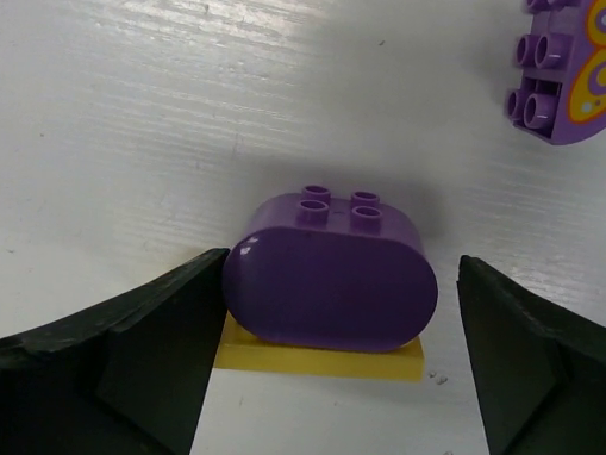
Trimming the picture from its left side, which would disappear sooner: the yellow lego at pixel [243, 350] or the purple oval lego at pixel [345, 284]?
The yellow lego.
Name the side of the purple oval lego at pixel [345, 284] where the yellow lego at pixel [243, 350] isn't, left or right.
Right.
